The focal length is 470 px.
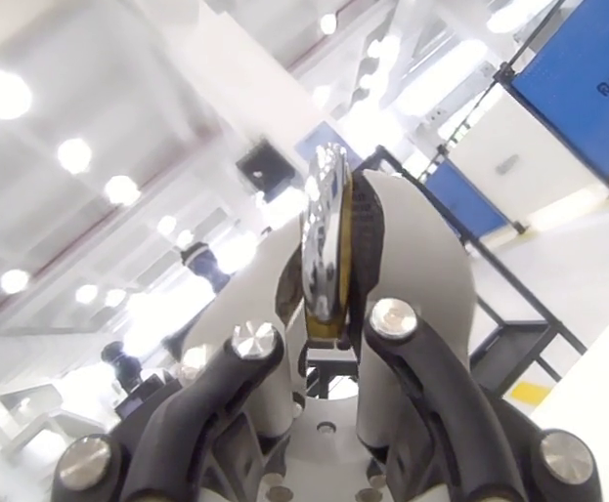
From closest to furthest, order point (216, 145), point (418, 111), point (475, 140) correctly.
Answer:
point (475, 140) < point (216, 145) < point (418, 111)

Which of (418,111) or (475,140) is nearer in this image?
(475,140)

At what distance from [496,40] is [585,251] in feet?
8.585

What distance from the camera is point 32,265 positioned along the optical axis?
4052 mm

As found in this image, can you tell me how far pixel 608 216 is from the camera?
2.789m

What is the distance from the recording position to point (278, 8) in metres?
3.345

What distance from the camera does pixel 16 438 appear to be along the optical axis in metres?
3.996

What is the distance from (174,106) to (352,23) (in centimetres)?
176.4

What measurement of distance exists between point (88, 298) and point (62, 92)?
8.917 feet

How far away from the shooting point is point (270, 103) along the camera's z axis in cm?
234.3

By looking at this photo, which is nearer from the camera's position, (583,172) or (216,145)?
(583,172)

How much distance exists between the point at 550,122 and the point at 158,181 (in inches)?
126.06

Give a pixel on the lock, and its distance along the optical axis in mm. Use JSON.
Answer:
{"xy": [320, 257], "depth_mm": 110}

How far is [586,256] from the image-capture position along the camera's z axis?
2645 millimetres

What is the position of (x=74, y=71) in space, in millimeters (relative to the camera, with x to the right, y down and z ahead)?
(-1337, -1039, 2721)

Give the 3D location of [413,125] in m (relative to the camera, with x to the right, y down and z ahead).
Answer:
(1.181, -1.389, 5.055)

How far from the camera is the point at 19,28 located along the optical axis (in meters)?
1.877

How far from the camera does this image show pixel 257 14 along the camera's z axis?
128.50 inches
